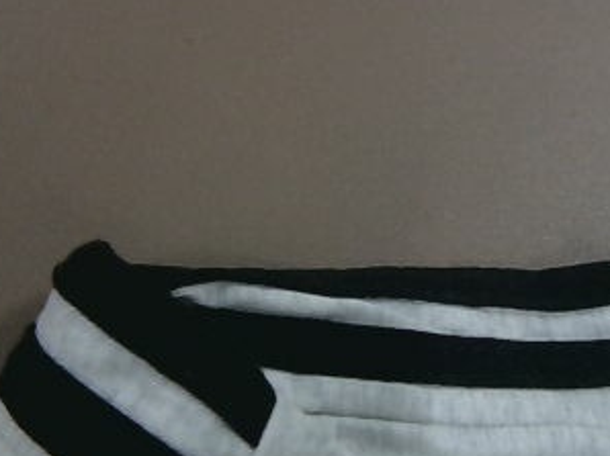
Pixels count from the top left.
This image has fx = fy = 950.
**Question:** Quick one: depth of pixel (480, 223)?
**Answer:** 23.2 centimetres.

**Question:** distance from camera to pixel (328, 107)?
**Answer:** 23.5 centimetres.

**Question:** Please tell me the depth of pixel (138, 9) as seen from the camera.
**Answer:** 23.4 centimetres.

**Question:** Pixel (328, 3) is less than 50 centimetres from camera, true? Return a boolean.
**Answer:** True

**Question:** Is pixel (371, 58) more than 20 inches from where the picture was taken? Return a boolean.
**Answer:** False

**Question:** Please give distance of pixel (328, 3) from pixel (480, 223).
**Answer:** 7.0 centimetres.

